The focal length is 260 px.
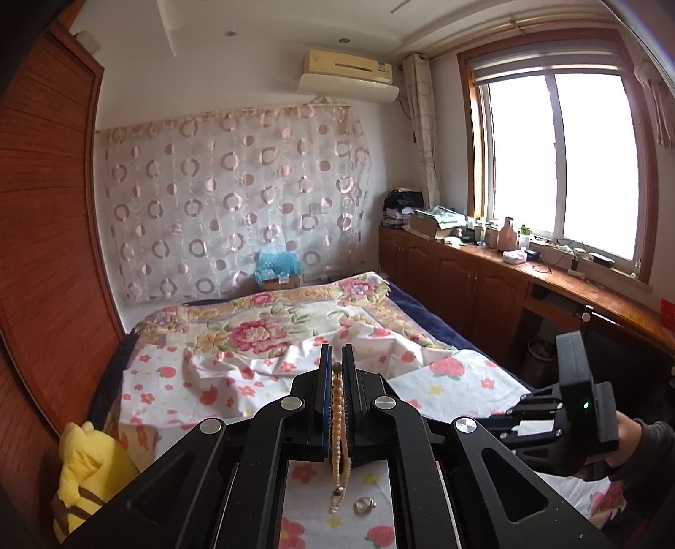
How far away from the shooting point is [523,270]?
114.3 centimetres

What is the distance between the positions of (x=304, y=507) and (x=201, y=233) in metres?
1.988

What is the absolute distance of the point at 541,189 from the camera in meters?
1.303

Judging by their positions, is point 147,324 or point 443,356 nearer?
point 443,356

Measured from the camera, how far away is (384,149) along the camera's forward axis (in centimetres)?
213.7

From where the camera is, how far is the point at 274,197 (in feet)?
6.418

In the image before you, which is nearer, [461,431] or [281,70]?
[461,431]

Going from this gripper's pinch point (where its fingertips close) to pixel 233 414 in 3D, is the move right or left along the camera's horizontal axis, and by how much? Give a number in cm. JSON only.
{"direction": "left", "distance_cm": 28.9}

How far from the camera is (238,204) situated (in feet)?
6.086

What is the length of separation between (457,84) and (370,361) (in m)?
2.240

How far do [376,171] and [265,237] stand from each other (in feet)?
3.774

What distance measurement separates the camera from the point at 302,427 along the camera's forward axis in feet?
0.230

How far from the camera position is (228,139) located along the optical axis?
5.355 ft

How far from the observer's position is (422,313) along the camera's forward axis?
1267 millimetres

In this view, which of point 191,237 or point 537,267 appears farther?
point 191,237

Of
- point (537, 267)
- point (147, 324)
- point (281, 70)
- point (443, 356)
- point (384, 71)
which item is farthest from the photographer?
point (384, 71)

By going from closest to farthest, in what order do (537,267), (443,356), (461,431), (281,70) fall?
(461,431) → (443,356) → (537,267) → (281,70)

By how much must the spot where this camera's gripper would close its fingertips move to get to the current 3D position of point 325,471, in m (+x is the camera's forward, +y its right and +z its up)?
(0.168, -0.016, -0.224)

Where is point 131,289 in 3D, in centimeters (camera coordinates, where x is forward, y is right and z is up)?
(166.7, -171.4, -1.5)

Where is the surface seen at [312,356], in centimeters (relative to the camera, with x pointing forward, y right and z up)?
(97.4, -9.6, -26.7)

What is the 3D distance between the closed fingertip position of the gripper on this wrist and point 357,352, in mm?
839

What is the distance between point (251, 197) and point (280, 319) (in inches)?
44.63

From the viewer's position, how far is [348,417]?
78 millimetres

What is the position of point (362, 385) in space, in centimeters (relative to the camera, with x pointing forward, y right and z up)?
(9.2, 0.9, -3.6)

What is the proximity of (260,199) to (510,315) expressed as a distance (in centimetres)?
193.0

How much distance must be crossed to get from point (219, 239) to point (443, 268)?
1704 mm

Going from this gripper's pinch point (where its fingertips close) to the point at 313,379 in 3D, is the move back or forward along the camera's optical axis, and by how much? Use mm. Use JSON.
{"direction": "back", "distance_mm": 37}
